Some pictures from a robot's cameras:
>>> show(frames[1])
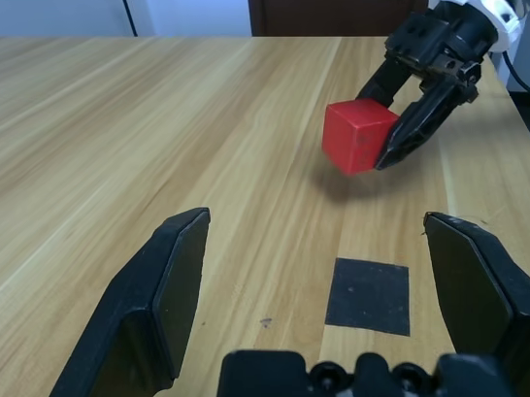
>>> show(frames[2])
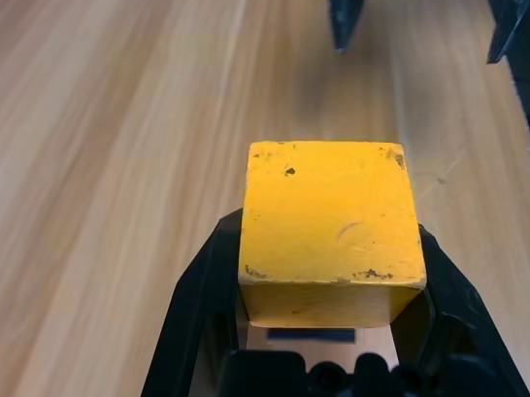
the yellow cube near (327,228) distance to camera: 0.088 metres
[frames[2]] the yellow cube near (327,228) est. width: 0.041 metres
